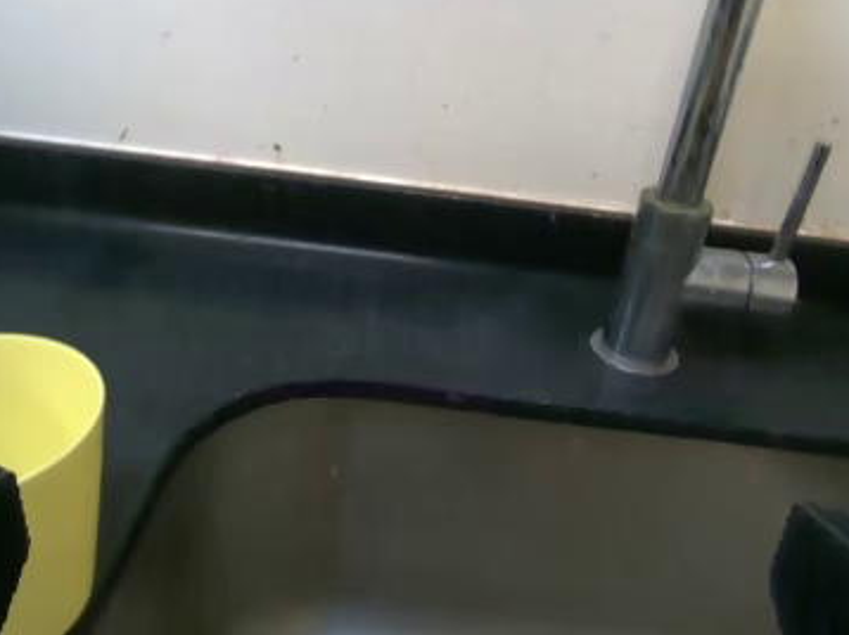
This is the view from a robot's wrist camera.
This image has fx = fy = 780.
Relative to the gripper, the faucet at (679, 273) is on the right.
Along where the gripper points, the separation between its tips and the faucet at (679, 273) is 28.2cm.
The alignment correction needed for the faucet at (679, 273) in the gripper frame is 13.9cm to the right and 12.3cm down.
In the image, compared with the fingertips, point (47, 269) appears higher.
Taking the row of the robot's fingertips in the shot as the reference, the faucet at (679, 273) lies above it.
